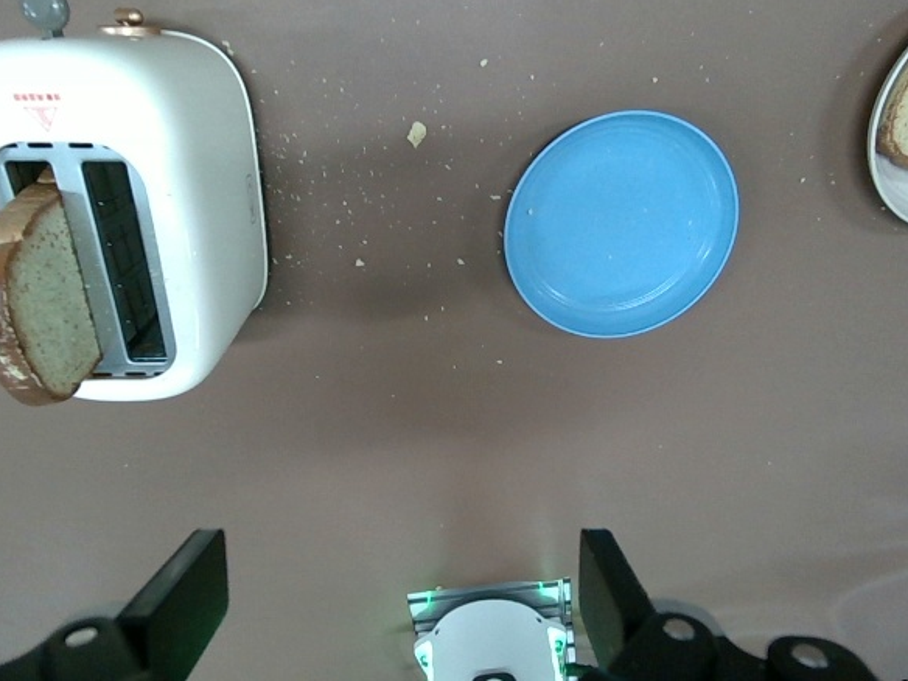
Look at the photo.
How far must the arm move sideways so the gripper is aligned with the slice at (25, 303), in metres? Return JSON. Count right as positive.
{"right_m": -0.203}
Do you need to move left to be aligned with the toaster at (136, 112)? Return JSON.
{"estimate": true}
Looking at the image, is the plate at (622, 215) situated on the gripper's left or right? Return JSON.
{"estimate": "right"}
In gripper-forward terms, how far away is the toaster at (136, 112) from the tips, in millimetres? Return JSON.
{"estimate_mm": 172}
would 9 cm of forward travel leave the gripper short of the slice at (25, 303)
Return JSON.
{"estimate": true}
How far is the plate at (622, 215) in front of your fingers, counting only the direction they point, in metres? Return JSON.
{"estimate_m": 0.364}
